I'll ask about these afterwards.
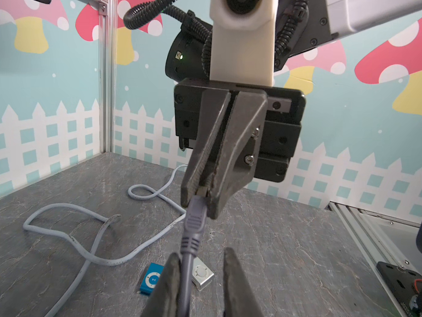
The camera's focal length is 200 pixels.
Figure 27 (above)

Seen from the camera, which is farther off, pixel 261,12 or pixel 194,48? Pixel 194,48.
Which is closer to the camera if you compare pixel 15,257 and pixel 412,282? Pixel 15,257.
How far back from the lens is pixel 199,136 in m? 0.123 metres.
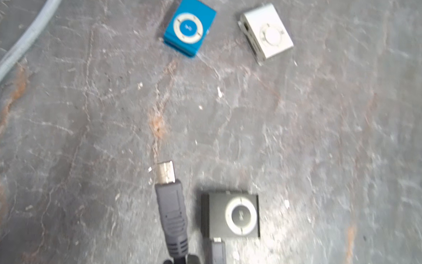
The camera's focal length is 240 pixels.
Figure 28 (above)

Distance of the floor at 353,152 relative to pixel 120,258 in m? 0.198 metres.
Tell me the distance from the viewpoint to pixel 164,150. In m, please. 0.174 metres.
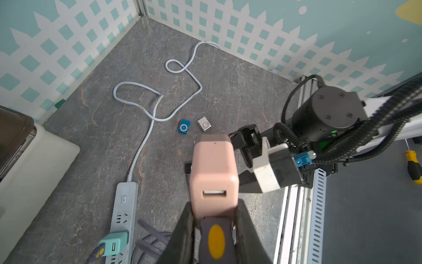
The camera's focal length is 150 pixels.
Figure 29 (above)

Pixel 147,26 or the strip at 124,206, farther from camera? Pixel 147,26.
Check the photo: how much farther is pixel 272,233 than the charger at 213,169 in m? 0.318 metres.
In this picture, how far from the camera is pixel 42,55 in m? 0.389 metres.
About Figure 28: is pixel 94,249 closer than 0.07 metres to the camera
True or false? False.
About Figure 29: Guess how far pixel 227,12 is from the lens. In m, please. 0.528 metres.
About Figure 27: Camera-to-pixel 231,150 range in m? 0.115 metres.
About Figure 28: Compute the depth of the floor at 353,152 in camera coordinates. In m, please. 0.218 metres.
